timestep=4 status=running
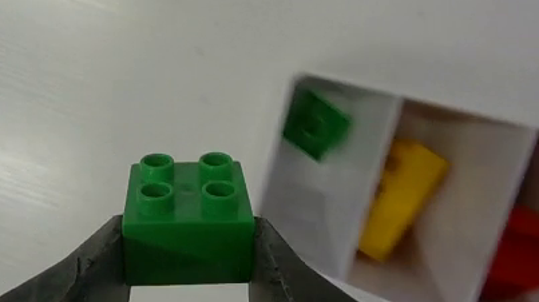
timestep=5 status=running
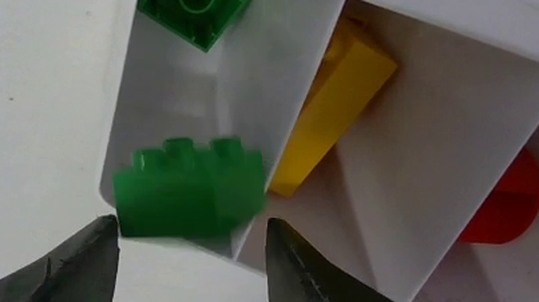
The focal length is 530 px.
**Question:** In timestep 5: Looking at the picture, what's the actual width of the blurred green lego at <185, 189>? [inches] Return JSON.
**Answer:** {"result_in": 1.1}

